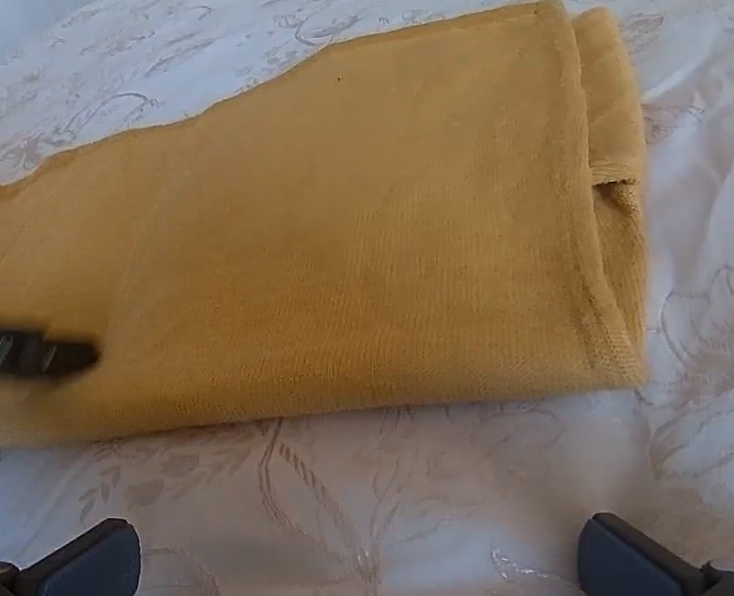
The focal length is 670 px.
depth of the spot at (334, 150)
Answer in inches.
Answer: Roughly 10.4 inches.
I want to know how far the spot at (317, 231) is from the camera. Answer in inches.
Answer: That's 8.8 inches.
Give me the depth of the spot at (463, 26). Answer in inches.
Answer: About 12.4 inches.
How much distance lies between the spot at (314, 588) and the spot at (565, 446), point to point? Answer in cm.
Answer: Best guess: 6.0 centimeters.
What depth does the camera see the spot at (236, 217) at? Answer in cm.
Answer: 25.2 centimeters or so.
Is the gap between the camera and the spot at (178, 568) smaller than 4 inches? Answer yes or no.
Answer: no
